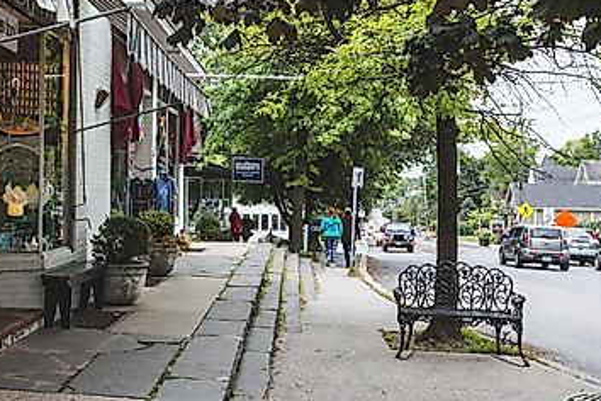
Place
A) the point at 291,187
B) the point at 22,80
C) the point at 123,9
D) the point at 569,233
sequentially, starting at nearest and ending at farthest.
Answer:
the point at 123,9 < the point at 22,80 < the point at 291,187 < the point at 569,233

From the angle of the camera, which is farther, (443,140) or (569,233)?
(569,233)

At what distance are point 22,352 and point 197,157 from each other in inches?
822

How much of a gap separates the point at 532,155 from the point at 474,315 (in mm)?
3721

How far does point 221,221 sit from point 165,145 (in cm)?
1222

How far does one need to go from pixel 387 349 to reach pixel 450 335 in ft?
2.74

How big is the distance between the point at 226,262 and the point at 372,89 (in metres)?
7.45

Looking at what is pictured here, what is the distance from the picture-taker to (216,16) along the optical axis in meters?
5.30

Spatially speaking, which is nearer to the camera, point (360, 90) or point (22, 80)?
point (22, 80)

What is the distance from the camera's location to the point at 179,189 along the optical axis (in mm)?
23930

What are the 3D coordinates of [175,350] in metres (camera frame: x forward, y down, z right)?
(8.00, 1.35, -1.14)

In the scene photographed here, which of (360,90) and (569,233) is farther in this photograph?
(569,233)

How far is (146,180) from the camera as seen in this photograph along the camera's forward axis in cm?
1624

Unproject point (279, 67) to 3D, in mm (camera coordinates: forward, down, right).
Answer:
(22599, -3422, -568)

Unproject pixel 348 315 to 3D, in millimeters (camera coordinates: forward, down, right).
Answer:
(12878, 1631, 670)

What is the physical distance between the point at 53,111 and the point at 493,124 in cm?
550

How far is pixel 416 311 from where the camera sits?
9.75 meters

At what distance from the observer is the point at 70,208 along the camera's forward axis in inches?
416

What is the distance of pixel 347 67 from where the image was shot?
10.8 meters

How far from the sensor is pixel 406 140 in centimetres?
2577

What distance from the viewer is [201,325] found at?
948 centimetres

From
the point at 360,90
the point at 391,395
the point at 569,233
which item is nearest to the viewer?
the point at 391,395

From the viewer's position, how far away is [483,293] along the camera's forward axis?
10239 millimetres
